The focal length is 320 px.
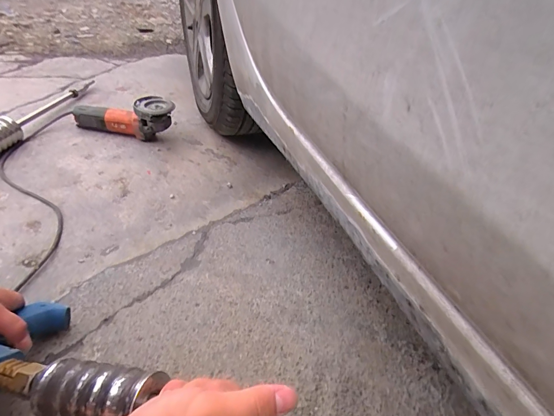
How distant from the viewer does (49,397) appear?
26.1cm

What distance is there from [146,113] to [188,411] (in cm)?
76.3

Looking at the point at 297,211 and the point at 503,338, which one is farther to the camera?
the point at 297,211

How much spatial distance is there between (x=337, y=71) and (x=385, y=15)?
5.3 centimetres

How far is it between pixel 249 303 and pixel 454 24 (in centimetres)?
45.3

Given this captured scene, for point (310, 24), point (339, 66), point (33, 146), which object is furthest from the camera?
point (33, 146)

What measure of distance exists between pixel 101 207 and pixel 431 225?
0.676 metres

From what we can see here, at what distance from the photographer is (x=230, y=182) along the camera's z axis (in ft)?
2.575

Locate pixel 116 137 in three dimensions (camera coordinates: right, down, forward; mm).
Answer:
(-433, -190, 880)

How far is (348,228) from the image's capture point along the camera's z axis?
0.298 meters

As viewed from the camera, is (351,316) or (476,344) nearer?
(476,344)

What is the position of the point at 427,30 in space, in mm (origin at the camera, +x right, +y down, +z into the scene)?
(66, -78, 143)

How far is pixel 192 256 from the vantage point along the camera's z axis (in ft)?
1.903

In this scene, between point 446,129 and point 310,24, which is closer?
point 446,129

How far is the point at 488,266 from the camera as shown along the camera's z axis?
0.136 meters

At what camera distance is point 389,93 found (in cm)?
16.9

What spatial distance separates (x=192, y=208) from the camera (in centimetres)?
70.6

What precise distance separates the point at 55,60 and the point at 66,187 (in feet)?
2.940

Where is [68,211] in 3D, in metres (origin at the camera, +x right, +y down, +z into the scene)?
(-0.419, 0.007, 0.653)

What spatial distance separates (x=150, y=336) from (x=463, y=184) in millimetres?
459

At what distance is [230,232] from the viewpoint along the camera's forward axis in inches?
24.78

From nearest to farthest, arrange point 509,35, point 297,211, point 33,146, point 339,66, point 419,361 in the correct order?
point 509,35 → point 339,66 → point 419,361 → point 297,211 → point 33,146

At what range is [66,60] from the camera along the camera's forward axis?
4.269ft
